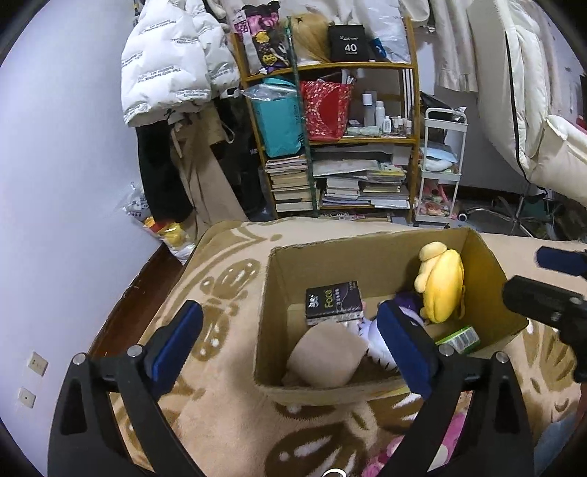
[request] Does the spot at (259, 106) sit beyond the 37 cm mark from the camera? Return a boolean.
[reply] true
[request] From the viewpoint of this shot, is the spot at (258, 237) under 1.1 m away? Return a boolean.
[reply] true
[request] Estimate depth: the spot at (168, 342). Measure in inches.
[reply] 2.8 in
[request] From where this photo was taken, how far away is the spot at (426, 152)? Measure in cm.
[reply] 76.3 cm
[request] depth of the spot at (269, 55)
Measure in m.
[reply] 0.663 m
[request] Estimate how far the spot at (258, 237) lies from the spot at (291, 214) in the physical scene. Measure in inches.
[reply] 27.4 in
